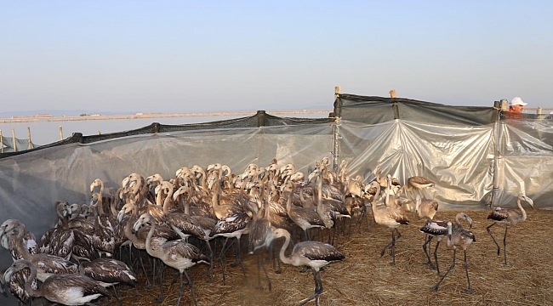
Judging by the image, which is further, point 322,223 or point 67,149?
point 322,223

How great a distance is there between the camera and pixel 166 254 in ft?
18.8

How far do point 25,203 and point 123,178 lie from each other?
2308 millimetres

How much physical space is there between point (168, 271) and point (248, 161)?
3942mm

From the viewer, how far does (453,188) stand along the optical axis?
36.5ft

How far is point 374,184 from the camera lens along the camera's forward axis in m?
8.97

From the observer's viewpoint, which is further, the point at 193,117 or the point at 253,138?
the point at 193,117

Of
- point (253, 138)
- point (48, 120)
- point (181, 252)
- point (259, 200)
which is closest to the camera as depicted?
point (181, 252)

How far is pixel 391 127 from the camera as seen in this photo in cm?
1095

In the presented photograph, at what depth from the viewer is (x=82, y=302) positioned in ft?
16.0

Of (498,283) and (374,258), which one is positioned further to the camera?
(374,258)

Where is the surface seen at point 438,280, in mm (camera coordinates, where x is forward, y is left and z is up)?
(6656, -2474, -1955)

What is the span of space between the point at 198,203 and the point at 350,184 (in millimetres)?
3508

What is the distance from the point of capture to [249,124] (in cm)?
1055

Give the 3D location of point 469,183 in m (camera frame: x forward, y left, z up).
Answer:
(11.09, -4.90, -0.77)

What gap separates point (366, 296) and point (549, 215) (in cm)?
671

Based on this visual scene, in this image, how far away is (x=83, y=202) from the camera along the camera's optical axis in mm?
6922

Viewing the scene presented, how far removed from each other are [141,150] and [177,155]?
39.6 inches

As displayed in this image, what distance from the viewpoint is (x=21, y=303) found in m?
5.39

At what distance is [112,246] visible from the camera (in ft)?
20.6

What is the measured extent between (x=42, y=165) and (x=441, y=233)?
5.92m

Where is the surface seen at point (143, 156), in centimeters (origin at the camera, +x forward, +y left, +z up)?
(839, 256, -7)

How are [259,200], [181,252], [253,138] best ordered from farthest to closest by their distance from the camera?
[253,138] → [259,200] → [181,252]
